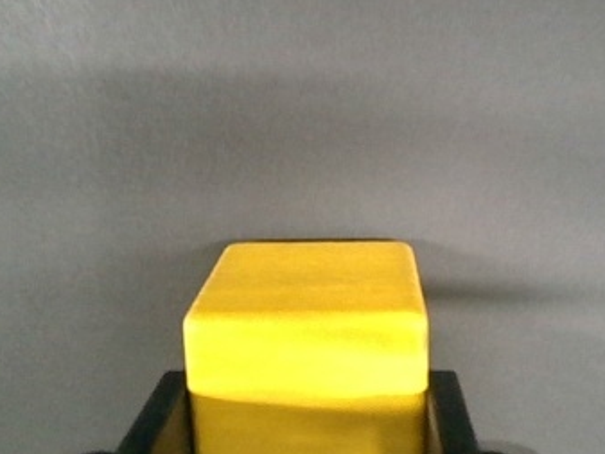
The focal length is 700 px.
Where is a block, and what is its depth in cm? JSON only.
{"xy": [306, 357], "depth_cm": 14.4}
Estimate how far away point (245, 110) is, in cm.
18.4
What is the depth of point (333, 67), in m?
0.18
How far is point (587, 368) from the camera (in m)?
0.20
